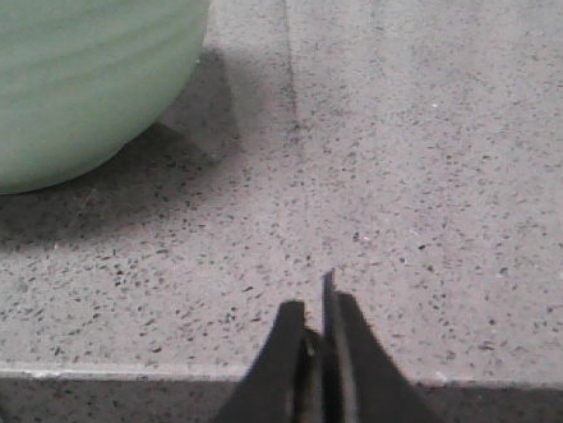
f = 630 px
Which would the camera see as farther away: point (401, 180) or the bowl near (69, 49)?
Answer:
Point (401, 180)
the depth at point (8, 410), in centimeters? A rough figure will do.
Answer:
20 cm
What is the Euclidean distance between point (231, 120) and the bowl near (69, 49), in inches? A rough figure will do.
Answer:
5 in
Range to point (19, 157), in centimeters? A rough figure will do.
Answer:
22 cm
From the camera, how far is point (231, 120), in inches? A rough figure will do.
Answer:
12 in
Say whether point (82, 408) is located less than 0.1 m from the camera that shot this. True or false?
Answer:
False
